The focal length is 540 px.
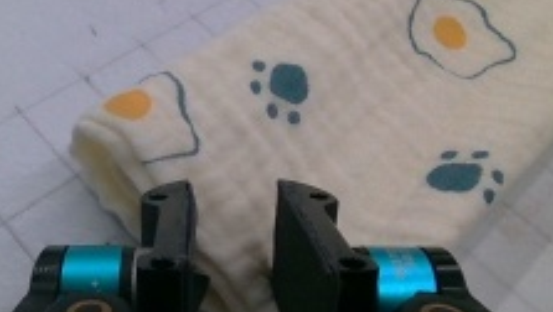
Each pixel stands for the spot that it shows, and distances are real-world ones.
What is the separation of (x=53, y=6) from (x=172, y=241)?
10.6 cm

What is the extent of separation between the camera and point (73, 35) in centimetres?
14.6

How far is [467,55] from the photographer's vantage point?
0.544 ft

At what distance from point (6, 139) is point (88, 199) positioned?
0.086 feet

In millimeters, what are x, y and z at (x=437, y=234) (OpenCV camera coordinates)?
(33, 17, 119)

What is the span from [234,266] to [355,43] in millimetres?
75

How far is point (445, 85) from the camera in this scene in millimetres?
156

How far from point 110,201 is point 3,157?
0.036 m

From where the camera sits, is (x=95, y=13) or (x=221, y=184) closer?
(x=221, y=184)

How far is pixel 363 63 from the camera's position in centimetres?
14.5

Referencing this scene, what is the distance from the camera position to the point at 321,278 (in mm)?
76

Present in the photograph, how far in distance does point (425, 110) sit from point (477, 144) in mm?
15

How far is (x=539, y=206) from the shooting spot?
15.0 centimetres

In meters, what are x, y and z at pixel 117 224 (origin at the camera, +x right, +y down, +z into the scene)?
(-0.033, 0.014, 0.106)

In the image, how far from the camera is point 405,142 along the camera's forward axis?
0.138 m

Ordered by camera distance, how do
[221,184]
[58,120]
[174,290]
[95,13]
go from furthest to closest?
[95,13] > [58,120] > [221,184] > [174,290]

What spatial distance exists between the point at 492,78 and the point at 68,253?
12.9 cm

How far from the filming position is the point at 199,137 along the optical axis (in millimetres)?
105

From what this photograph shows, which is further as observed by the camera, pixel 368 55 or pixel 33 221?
pixel 368 55

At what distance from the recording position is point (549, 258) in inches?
5.56

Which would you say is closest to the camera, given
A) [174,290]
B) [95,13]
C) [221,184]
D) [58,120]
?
[174,290]

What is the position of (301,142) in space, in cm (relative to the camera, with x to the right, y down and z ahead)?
(0.5, -0.3, 12.3)

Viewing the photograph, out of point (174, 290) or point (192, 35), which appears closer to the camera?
point (174, 290)
